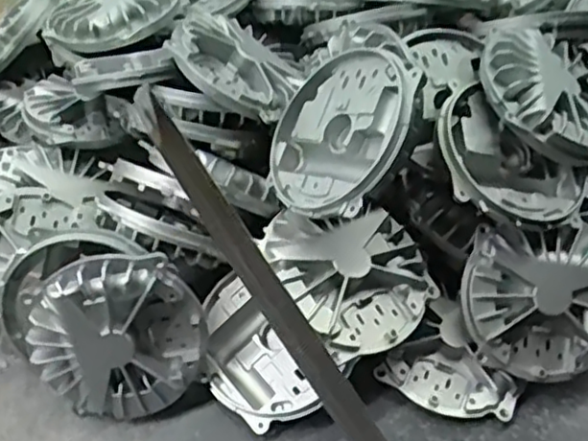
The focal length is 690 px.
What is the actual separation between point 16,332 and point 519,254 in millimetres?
327

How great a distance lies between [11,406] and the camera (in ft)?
1.500

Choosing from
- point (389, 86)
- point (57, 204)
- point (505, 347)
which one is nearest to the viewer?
point (389, 86)

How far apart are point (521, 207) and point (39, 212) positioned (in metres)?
0.329

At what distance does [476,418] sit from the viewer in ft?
1.494

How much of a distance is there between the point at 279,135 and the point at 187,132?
68 millimetres

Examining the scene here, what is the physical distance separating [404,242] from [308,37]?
198mm

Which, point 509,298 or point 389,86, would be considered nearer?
point 389,86

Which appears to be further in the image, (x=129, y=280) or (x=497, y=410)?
(x=497, y=410)

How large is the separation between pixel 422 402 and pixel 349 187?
163 millimetres

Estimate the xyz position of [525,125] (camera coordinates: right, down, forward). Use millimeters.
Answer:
(146, -60, 432)

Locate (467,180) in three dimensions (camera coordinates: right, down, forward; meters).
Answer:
(0.106, -0.024, 0.420)

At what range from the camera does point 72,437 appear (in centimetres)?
44.4

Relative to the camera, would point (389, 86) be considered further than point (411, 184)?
No

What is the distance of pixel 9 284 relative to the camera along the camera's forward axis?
43.3cm

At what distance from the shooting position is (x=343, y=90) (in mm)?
429

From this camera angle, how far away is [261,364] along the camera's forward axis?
453 mm

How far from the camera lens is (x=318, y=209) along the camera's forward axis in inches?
15.92

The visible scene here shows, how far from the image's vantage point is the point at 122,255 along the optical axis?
0.414 meters

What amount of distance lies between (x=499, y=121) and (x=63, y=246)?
0.945 feet

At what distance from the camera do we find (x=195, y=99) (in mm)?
480

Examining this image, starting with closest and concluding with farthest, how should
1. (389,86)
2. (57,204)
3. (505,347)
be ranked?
(389,86) → (505,347) → (57,204)

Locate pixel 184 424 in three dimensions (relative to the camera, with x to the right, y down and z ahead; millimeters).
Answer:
(-72, 134, 452)
